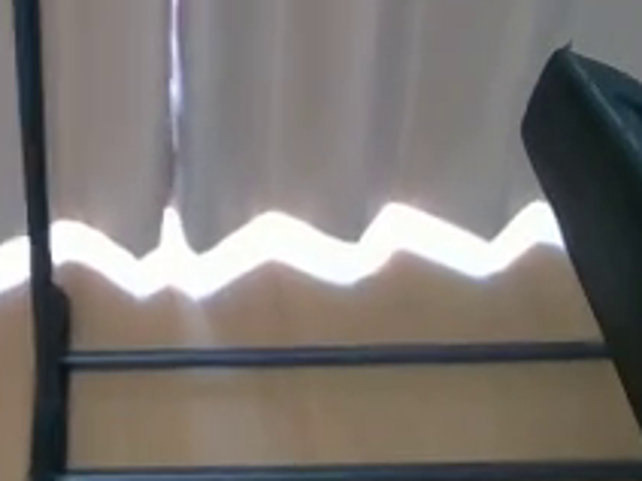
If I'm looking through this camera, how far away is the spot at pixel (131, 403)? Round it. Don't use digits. one hundred four centimetres
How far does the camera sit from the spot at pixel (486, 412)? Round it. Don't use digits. one hundred ten centimetres
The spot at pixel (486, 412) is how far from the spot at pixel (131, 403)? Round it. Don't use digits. thirty-seven centimetres
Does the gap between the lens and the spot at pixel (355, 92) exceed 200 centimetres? no
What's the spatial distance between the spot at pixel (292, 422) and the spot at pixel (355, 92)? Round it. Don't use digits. thirty-seven centimetres
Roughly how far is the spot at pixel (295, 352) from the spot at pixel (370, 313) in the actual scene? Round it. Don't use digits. thirteen centimetres
